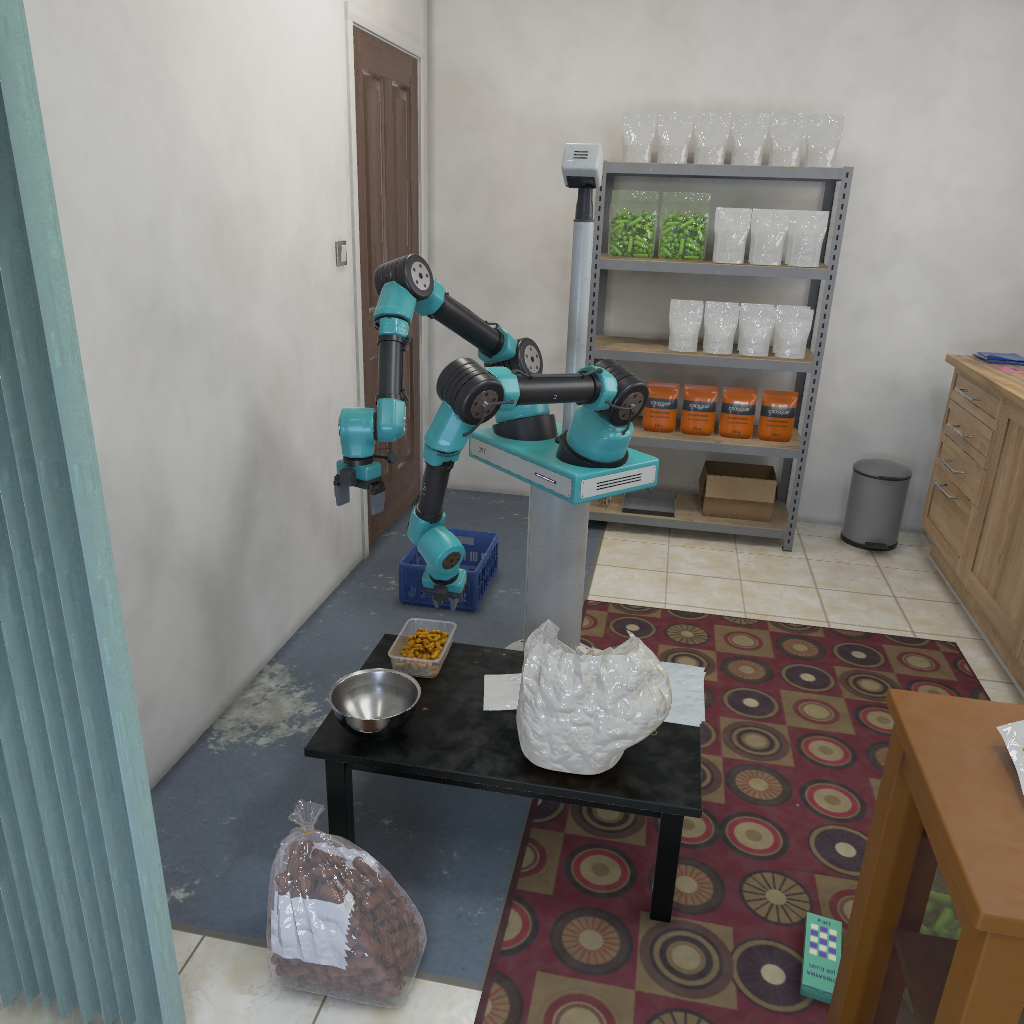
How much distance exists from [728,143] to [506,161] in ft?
3.216

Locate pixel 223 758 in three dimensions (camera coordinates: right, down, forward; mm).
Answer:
(-783, 669, 2280)

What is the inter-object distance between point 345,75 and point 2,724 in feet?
7.998

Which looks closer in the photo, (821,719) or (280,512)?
(821,719)

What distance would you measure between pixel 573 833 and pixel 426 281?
1380mm

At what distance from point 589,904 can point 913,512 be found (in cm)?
291.0

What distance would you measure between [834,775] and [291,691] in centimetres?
159.8

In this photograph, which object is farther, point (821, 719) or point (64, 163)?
point (821, 719)

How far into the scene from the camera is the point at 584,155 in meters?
1.974

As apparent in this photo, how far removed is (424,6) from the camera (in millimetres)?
3637

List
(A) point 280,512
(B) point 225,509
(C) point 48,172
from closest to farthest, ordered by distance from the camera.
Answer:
1. (C) point 48,172
2. (B) point 225,509
3. (A) point 280,512

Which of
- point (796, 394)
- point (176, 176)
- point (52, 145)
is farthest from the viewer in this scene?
point (796, 394)

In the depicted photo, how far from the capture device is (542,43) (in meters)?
3.633

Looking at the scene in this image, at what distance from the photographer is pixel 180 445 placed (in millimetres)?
2131

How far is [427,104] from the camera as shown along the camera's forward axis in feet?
12.492

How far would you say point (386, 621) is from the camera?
3.037 meters

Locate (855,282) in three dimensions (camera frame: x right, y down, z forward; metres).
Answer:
(1.519, -1.015, 3.714)

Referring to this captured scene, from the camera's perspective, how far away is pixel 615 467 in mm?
2109

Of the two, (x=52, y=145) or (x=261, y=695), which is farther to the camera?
(x=261, y=695)

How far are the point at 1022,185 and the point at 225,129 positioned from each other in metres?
3.147

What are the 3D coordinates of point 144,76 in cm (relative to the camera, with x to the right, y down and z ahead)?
(-81.1, -96.1, 185.3)

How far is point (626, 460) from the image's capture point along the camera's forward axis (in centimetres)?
214.1

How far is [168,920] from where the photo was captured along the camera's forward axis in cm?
143.4
